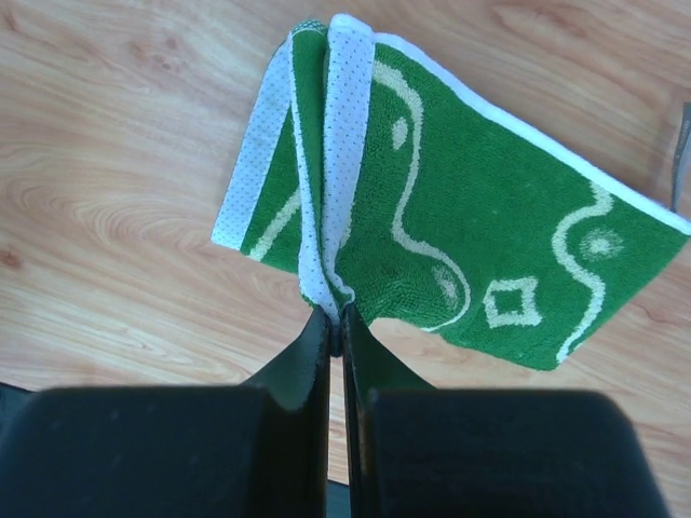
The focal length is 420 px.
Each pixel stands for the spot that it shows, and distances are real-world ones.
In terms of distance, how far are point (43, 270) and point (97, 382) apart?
0.321 ft

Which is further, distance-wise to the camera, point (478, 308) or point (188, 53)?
point (478, 308)

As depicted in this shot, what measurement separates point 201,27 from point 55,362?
258 mm

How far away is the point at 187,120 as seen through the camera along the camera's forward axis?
0.223m

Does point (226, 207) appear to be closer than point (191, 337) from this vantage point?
Yes

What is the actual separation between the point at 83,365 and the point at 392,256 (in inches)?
9.60

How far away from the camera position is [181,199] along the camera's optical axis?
24.4 centimetres

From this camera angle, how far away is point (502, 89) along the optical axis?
213 millimetres

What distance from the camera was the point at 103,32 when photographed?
204mm

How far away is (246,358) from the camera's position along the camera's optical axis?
300 mm

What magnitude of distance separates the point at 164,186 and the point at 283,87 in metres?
0.093

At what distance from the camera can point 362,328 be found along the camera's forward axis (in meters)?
0.117

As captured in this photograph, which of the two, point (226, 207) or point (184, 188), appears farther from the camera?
point (184, 188)

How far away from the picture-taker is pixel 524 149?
0.217 m

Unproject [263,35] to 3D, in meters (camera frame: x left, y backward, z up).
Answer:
(0.038, -0.204, 0.109)

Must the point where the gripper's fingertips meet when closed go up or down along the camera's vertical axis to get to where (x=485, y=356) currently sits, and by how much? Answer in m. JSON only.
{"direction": "down", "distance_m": 0.050}

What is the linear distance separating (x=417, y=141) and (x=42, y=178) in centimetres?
21.4

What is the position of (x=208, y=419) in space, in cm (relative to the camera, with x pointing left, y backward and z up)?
(1.0, -3.2, -1.3)

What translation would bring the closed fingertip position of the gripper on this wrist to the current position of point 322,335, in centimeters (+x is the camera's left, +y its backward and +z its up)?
(0.4, 3.8, 0.0)

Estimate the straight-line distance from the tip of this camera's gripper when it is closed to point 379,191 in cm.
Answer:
9.2

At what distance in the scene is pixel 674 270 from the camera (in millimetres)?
260

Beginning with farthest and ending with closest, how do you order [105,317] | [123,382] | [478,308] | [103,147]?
[123,382] > [105,317] > [478,308] > [103,147]

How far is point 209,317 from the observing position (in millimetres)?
283

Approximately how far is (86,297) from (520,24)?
302 millimetres

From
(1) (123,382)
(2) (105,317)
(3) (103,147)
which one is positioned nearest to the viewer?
(3) (103,147)

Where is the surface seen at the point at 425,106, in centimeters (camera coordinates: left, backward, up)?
(-4.2, -20.6, 7.5)

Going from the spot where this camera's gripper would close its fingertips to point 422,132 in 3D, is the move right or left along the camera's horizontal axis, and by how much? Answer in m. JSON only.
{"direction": "right", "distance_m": 0.043}
